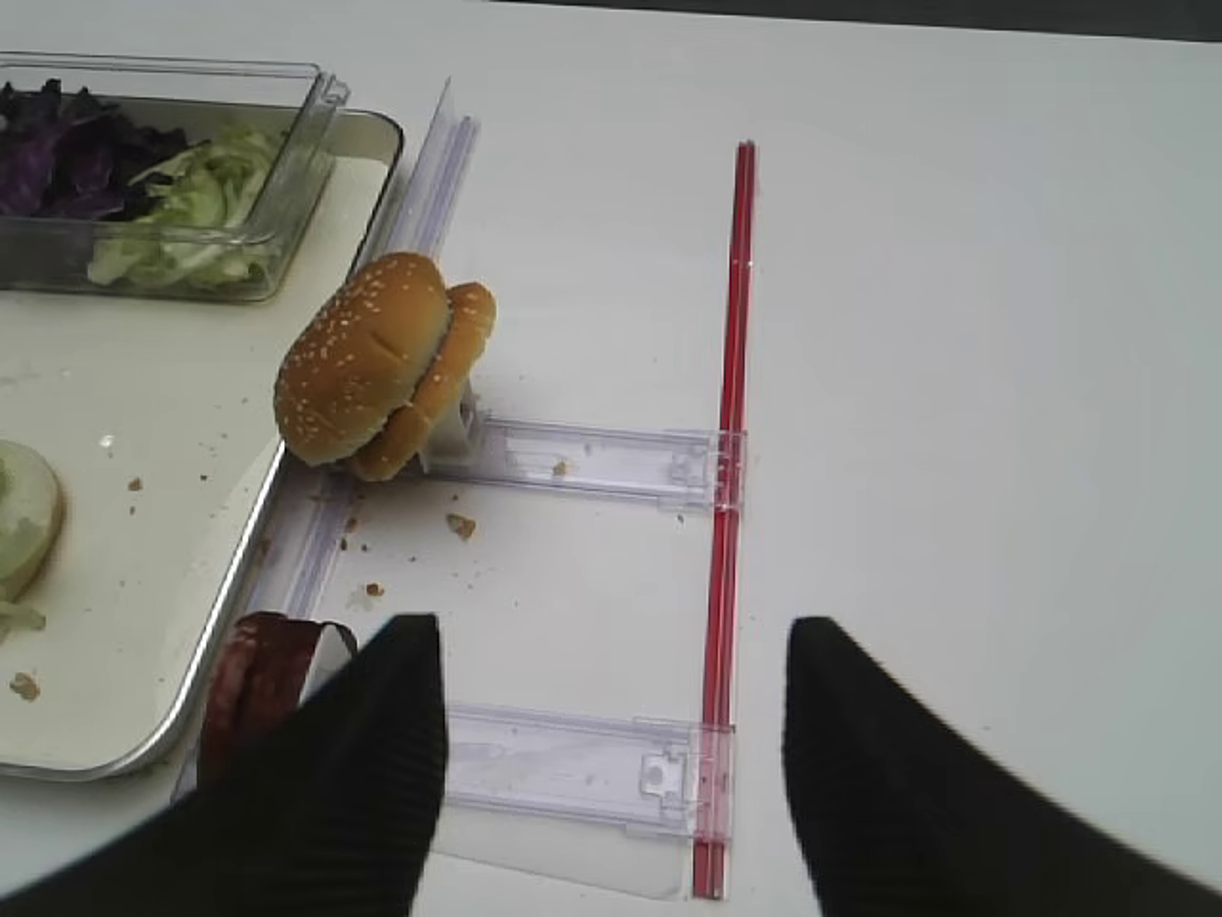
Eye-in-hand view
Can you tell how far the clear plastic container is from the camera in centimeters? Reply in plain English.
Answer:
Roughly 44.4 centimetres.
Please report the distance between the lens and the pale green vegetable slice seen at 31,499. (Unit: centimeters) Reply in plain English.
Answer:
37.9 centimetres from the camera.
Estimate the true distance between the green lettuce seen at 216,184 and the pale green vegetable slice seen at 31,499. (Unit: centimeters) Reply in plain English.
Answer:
They're about 18.5 centimetres apart.
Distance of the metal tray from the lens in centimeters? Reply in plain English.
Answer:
Somewhere near 42.0 centimetres.
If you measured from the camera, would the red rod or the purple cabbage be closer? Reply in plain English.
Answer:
The red rod is nearer.
